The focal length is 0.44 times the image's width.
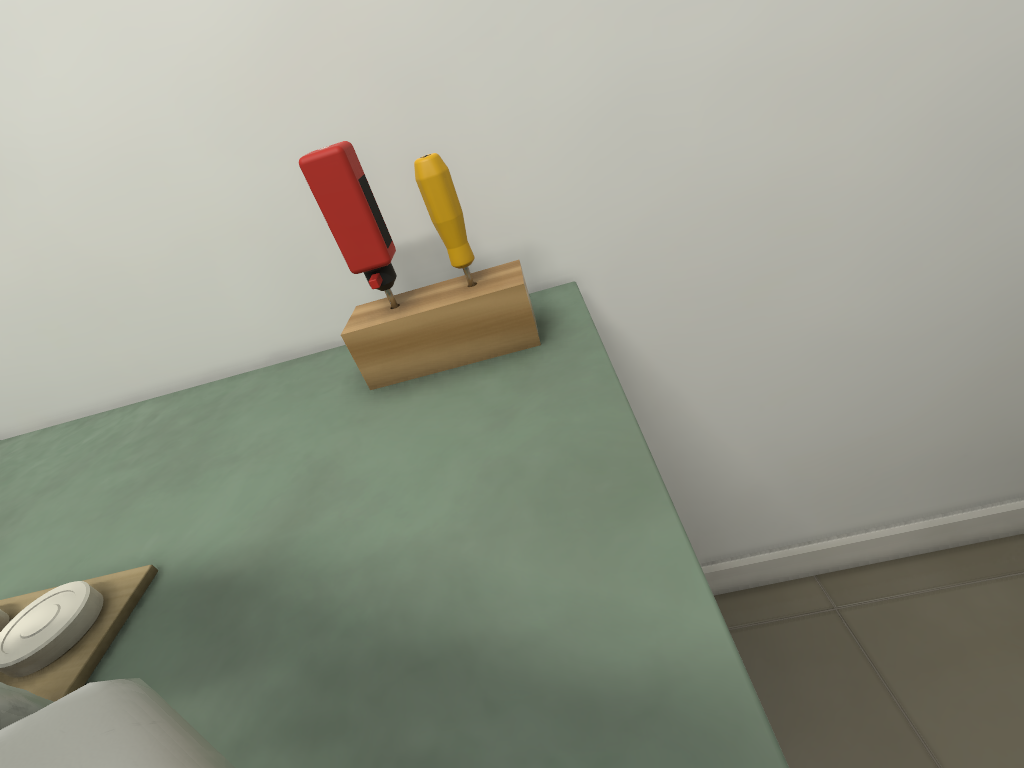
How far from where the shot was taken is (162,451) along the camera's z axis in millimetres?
530

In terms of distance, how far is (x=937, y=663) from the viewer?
823 mm

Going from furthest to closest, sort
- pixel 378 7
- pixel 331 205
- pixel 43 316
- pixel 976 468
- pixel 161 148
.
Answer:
pixel 976 468 → pixel 43 316 → pixel 161 148 → pixel 378 7 → pixel 331 205

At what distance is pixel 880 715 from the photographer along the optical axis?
78.7 cm

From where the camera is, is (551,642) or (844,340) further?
(844,340)

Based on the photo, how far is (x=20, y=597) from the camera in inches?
14.76

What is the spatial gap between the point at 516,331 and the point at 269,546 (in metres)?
0.286

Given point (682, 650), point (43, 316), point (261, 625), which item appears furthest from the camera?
point (43, 316)

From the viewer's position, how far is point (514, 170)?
1.804ft

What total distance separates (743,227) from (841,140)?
0.132 m

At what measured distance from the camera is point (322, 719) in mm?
244

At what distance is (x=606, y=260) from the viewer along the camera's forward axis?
614 mm

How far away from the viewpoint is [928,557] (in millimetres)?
964

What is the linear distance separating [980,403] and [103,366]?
1.337 meters

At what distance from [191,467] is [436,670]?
37.6 centimetres

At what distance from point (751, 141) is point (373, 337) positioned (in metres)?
0.478

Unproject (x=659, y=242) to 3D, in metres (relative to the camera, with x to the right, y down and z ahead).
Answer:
(0.187, -0.179, 0.605)

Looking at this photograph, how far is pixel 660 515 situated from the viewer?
11.36 inches

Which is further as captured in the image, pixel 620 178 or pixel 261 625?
pixel 620 178

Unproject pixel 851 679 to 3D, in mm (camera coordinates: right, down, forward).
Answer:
(595, 518, 836)

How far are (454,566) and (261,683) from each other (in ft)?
0.402

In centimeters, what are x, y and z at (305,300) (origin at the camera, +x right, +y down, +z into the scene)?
(-27.0, -10.9, 62.3)

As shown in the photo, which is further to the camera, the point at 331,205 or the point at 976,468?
the point at 976,468
